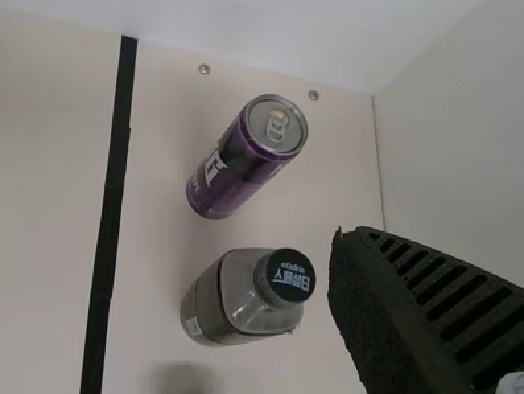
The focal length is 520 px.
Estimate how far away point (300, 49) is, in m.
0.586
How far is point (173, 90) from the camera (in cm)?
57.1
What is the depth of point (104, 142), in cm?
52.4
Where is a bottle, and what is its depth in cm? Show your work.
Position in the image: (247, 298)
Opposite edges: (248, 249), (248, 341)
Apparent size = 341 − 249 = 92 px
Actual size ≈ 6.9 cm
Distance from the camera = focal length × actual size / apparent size = 520 × 6.9 / 92 = 39.0 cm
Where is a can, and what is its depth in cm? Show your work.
Position in the image: (267, 135)
Opposite edges: (223, 135), (267, 180)
Apparent size = √((267 − 223)² + (180 − 135)²) = 63 px
Actual size ≈ 5.2 cm
Distance from the camera = focal length × actual size / apparent size = 520 × 5.2 / 63 = 42.9 cm
